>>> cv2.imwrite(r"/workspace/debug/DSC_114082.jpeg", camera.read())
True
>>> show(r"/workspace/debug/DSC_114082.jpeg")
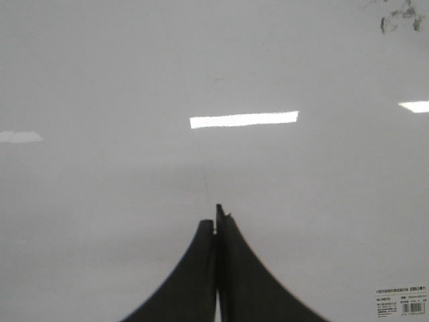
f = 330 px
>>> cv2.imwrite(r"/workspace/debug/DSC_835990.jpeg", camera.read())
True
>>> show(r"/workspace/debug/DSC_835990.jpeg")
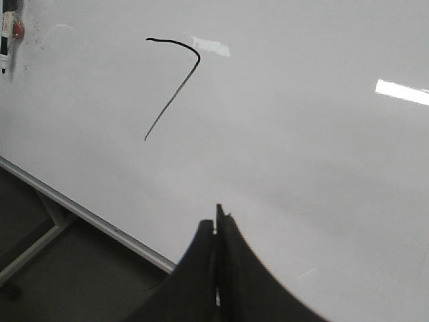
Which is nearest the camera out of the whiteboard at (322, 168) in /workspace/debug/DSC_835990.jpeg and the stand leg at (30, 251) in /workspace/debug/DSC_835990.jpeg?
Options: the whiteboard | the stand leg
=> the whiteboard
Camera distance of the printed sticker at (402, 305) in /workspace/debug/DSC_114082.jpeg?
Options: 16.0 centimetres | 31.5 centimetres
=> 31.5 centimetres
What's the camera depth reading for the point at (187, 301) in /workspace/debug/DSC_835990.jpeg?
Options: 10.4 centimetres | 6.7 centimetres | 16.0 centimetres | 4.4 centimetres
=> 6.7 centimetres
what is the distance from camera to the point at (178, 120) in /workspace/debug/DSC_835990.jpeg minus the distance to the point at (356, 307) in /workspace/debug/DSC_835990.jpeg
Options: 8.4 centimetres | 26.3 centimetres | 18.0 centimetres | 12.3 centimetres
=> 8.4 centimetres
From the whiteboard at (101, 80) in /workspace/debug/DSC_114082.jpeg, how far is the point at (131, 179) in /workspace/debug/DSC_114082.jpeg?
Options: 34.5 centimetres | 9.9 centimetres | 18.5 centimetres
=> 9.9 centimetres
